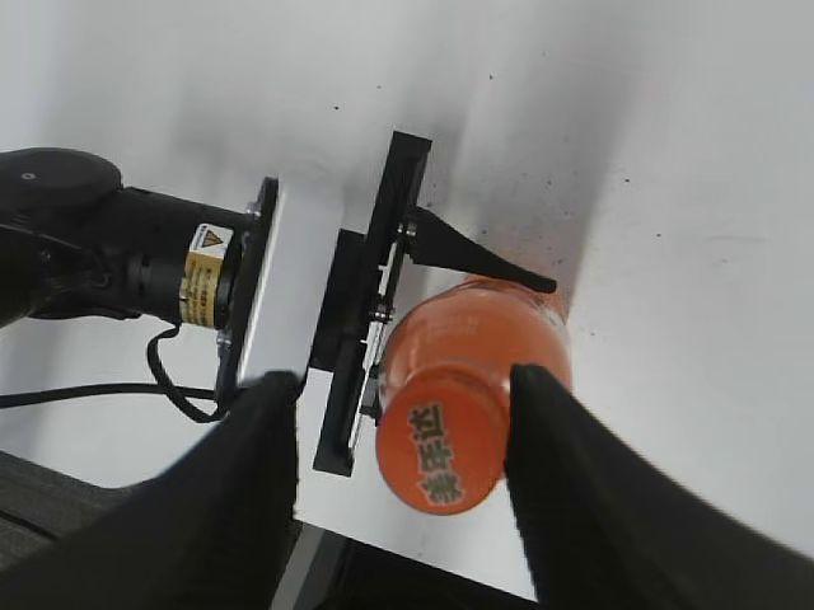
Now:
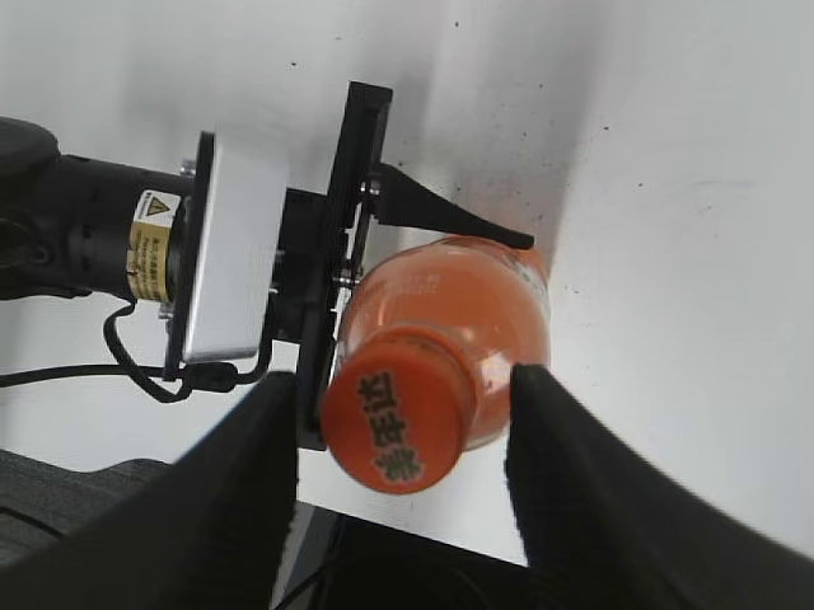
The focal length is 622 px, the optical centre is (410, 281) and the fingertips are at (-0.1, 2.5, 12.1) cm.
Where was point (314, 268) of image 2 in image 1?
[352, 302]
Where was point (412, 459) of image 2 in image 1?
[454, 484]
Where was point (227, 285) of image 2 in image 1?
[281, 316]
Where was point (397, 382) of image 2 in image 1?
[445, 414]
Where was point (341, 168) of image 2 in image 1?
[381, 210]
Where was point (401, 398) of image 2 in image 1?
[447, 428]
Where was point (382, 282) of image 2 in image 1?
[424, 321]
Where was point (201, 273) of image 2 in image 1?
[258, 305]
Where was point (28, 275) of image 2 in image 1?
[88, 297]
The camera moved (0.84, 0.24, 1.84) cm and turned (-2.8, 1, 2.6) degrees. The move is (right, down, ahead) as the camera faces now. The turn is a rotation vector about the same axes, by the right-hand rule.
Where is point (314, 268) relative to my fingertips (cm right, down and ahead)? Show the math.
Match in image 1: (352, 302)
Lens distortion: small
Without the rotation = (352, 302) rotated by (2.8, -1, -2.6) degrees = (341, 274)
Disparity in x = 341 - 314 = 27 px
Pixels from centre = 341 - 410 = -69 px
Depth = (focal length * move right - pixels from centre * move ahead) / disparity = (622 * 0.84 - (-69) * 1.84) / 27 = (522.48 - (-126.96)) / 27 = 649.44 / 27 = 24.1 cm
Right of the camera = (x - centre x) * depth / focal length = (314 - 410) * 24.1 / 622 = -3.7 cm
Down from the camera = (y - centre y) * depth / focal length = (268 - 281) * 24.1 / 622 = -0.5 cm
From the fingertips = (right, down, depth) - fingertips = (-3.7, -0.5, 24.1) - (-0.1, 2.5, 12.1) = (-3.6, -3.0, 12.0) cm
Would closing now pinch that exact spot? no
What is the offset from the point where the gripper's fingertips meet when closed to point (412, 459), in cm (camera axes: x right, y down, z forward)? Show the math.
Match in image 1: (454, 484)
Lens distortion: small
Without the rotation = (454, 484) rotated by (2.8, -1, -2.6) degrees = (451, 449)
Disparity in x = 451 - 412 = 39 px
Pixels from centre = 451 - 410 = 41 px
Depth = (focal length * move right - pixels from centre * move ahead) / disparity = (622 * 0.84 - 41 * 1.84) / 39 = (522.48 - 75.44) / 39 = 447.04 / 39 = 11.5 cm
Right of the camera = (x - centre x) * depth / focal length = (412 - 410) * 11.5 / 622 = 0.0 cm
Down from the camera = (y - centre y) * depth / focal length = (459 - 281) * 11.5 / 622 = 3.3 cm
From the fingertips = (right, down, depth) - fingertips = (0.0, 3.3, 11.5) - (-0.1, 2.5, 12.1) = (0.1, 0.8, -0.6) cm
Would closing now pinch that exact spot? yes
